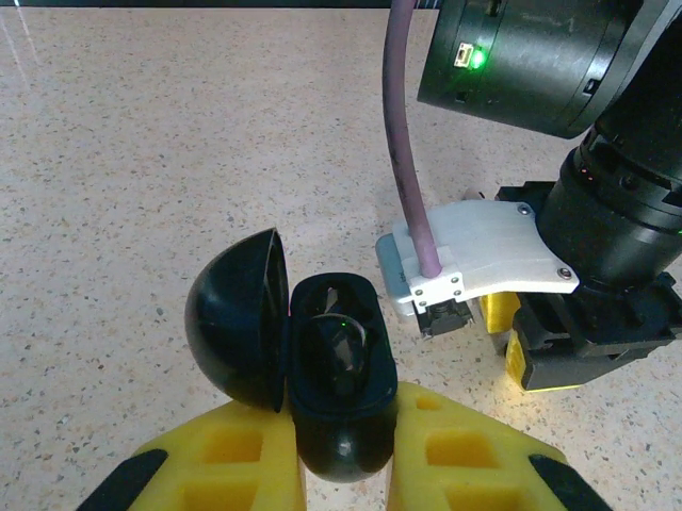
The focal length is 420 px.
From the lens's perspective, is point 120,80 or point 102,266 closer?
point 102,266

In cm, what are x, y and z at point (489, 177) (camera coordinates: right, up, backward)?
(14.3, 7.5, -39.8)

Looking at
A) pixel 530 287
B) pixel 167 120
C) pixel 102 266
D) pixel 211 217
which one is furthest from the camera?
pixel 167 120

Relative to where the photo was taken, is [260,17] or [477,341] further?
[260,17]

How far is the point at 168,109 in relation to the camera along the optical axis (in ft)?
1.193

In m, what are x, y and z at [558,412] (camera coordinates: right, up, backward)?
(0.133, -0.096, -0.251)

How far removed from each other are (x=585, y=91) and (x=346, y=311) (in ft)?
0.337

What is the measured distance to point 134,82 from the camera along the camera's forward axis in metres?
0.378

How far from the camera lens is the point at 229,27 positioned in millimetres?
487

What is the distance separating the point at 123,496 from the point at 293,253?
9.33 inches

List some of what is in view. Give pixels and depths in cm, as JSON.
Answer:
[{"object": "lid", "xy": [234, 335], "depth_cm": 6.6}, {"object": "speckled tabletop", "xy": [160, 160], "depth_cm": 32.0}, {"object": "charging case", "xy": [330, 373], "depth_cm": 6.9}]

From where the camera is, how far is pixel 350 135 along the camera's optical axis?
0.393 meters

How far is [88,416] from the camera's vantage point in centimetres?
19.7

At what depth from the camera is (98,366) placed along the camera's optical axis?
0.213 meters

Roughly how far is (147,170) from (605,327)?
11.99 inches

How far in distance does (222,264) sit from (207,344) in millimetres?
17

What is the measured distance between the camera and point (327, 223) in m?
0.314

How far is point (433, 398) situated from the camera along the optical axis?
77 mm
